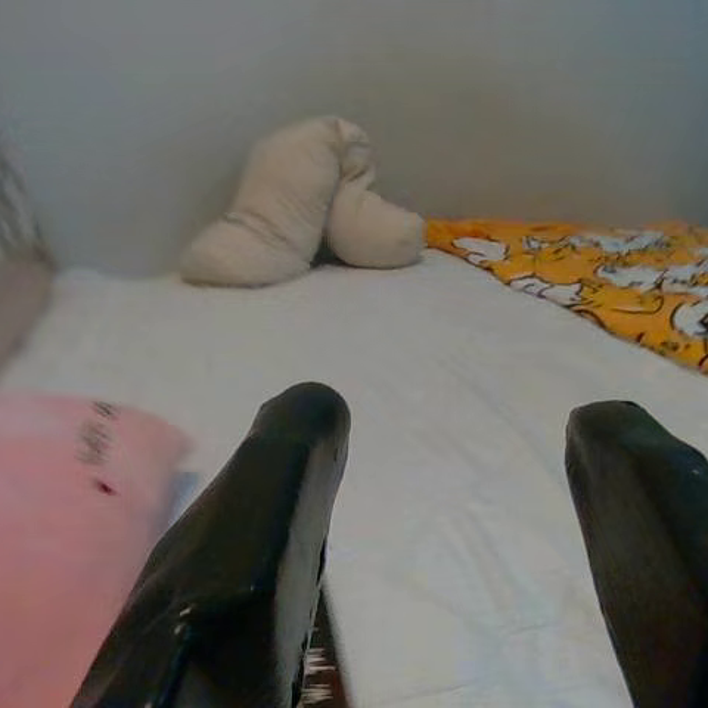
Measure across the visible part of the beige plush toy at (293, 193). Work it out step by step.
Real size ≈ 26.1 cm
Edges: (285, 128), (304, 271)
Apparent size = √((304 - 285)² + (271 - 128)²) = 144 px
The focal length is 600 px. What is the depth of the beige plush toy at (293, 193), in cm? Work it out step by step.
Depth = focal length × real size / apparent size = 600 × 26.1 / 144 = 108.8 cm
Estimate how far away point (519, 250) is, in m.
1.205
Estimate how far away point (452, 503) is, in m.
0.463
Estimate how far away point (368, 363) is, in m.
0.719
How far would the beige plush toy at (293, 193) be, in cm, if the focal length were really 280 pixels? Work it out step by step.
Depth = focal length × real size / apparent size = 280 × 26.1 / 144 = 50.8 cm
